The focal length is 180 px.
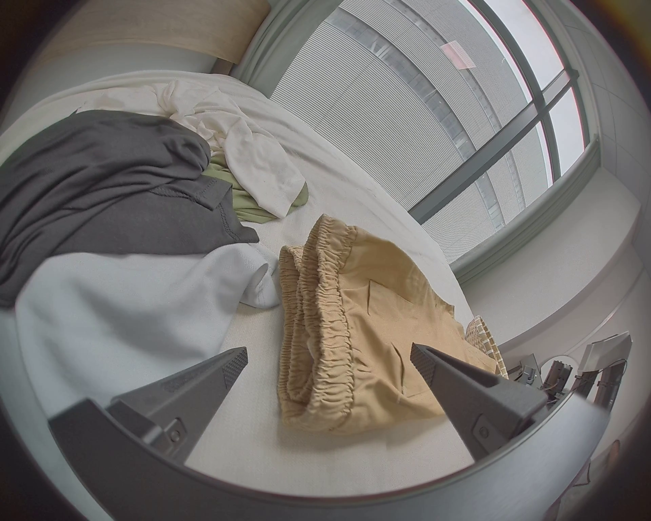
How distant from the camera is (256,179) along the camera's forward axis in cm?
19.7

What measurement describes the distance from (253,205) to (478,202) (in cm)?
168.4

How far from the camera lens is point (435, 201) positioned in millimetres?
1168

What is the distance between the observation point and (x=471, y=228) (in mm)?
1279

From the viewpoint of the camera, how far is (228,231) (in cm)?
12.8

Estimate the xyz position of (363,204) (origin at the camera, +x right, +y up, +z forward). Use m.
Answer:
(0.107, 0.157, 0.468)

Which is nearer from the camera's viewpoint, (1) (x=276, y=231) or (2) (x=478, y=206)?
(1) (x=276, y=231)

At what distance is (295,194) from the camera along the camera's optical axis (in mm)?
241

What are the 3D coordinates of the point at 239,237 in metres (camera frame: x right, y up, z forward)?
(-0.067, 0.018, 0.130)

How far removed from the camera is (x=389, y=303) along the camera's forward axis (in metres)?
0.191

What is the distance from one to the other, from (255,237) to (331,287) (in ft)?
0.245

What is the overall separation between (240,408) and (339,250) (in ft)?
0.449

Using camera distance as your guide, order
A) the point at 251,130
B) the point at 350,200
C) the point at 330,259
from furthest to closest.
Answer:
the point at 350,200, the point at 251,130, the point at 330,259

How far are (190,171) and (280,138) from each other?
33.8cm

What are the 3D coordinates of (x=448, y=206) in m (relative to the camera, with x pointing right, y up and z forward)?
(0.971, 0.427, 1.168)

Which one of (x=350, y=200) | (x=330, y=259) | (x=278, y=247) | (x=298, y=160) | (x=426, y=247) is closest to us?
(x=330, y=259)

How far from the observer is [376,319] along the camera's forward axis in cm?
16.5

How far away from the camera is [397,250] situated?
0.558 feet

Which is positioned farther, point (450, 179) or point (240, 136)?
point (450, 179)

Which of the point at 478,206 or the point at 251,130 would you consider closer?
the point at 251,130

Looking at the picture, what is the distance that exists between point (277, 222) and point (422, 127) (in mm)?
1279

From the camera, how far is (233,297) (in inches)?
4.33

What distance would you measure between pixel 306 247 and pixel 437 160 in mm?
1429
